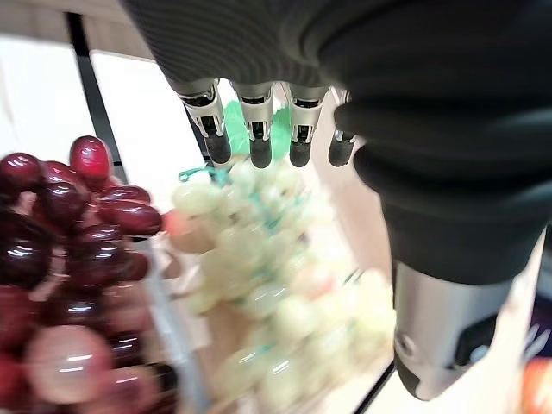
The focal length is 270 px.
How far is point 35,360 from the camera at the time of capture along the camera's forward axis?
0.332ft

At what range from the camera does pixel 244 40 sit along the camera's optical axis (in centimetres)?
6.2

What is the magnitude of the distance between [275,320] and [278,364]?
2.4 cm

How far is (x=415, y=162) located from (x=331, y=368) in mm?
145

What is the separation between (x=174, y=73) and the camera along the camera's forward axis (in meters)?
0.083

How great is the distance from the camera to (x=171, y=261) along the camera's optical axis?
0.563 feet

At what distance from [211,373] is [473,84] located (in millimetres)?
177

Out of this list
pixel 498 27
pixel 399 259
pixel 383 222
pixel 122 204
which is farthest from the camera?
pixel 383 222

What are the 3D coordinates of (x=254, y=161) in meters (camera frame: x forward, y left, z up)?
(0.169, 0.017, 0.038)

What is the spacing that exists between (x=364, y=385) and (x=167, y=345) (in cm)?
11.7

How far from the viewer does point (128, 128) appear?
7.51 inches

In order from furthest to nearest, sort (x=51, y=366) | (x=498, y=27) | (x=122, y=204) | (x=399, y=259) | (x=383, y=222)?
(x=383, y=222), (x=122, y=204), (x=51, y=366), (x=399, y=259), (x=498, y=27)

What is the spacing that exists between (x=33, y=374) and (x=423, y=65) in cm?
15.4

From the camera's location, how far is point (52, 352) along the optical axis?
0.102m

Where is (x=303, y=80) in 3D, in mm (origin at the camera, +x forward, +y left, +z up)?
(79, -6, 42)

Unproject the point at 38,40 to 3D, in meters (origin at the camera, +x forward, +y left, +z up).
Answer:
(0.173, 0.158, 0.119)

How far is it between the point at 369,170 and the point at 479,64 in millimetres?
27

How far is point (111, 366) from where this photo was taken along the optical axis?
11.4 centimetres

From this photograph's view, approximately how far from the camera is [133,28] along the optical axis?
0.216 m

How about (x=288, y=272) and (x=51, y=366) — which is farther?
(x=288, y=272)

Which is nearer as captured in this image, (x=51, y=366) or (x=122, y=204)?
(x=51, y=366)

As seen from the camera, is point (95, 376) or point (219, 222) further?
point (219, 222)

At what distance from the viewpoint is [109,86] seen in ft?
0.628
